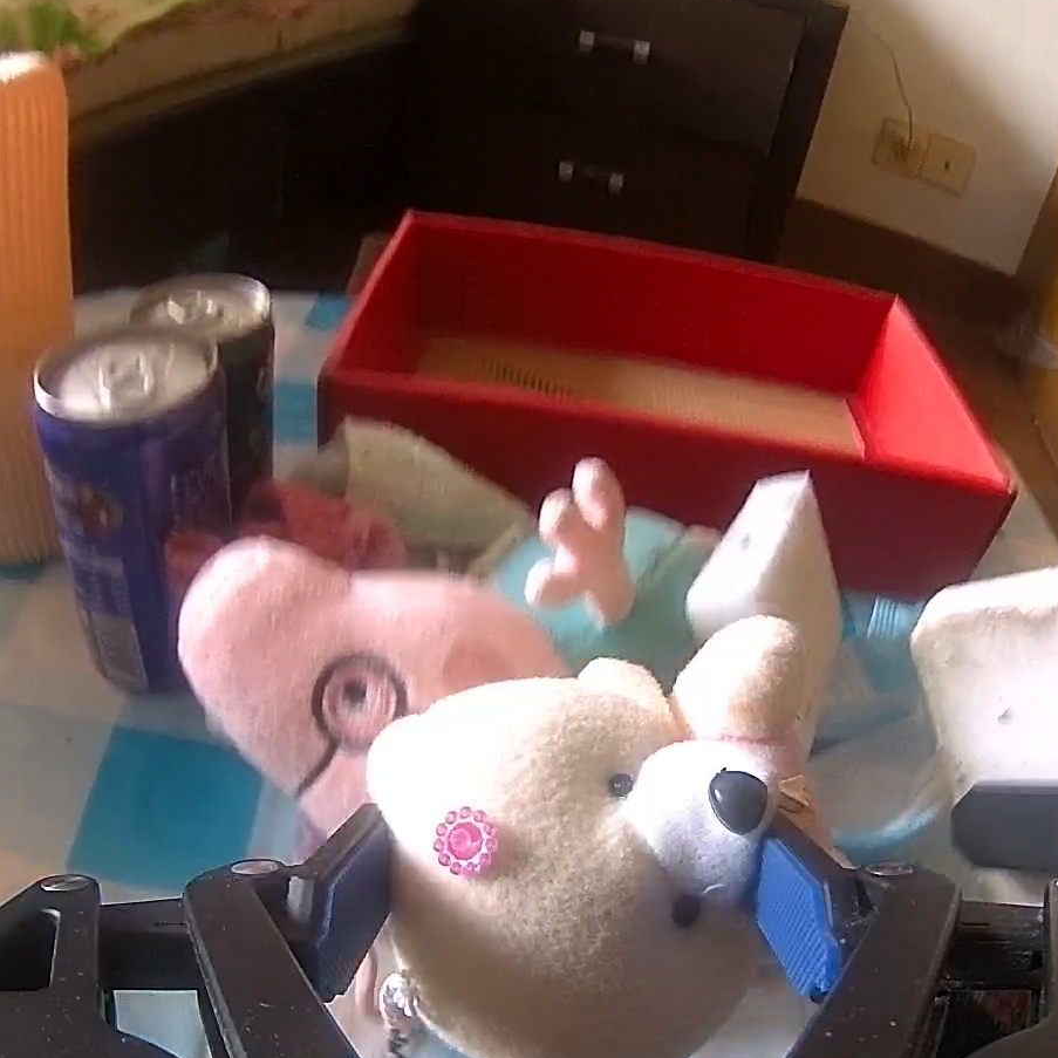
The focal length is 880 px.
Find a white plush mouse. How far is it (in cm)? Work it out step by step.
Position in the image: (577, 830)
Opposite edges: (394, 885), (762, 834)
Size in pixels = √((762 - 394)² + (885 - 834)²) = 372 px
Physical size ≈ 5.6 cm
Distance from the camera = focal length × physical size / size in pixels = 880 × 5.6 / 372 = 13.2 cm
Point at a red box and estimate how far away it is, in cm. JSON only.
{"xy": [915, 491], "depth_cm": 32.9}
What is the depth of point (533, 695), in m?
0.143
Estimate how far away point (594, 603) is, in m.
0.206
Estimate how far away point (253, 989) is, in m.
0.074
